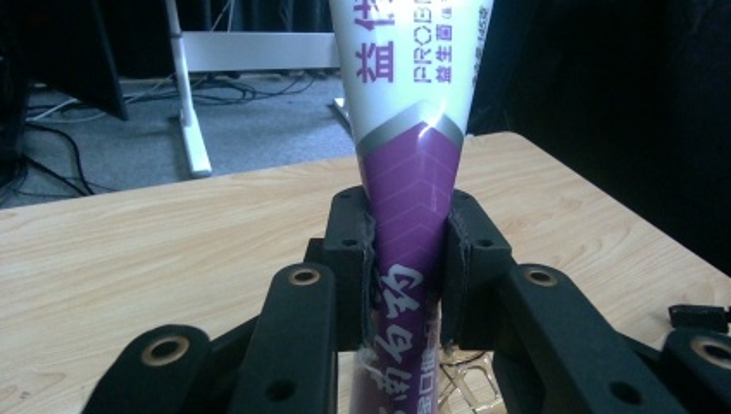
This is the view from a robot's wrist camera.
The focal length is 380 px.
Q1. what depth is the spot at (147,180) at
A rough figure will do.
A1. It's 132 cm away.

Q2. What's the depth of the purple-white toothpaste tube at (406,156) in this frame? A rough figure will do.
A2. Around 8 cm.

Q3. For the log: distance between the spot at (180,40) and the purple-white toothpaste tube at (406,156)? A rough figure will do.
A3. 154 cm or so.

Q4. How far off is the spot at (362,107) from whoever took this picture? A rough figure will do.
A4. 8 cm, roughly.

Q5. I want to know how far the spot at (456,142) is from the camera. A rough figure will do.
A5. 8 cm from the camera.

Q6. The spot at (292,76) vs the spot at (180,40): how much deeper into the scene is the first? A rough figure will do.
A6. About 81 cm further away.

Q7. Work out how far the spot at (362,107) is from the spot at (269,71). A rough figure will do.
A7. About 222 cm, straight-line.

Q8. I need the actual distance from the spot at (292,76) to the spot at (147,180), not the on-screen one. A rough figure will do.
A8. The distance is about 111 cm.

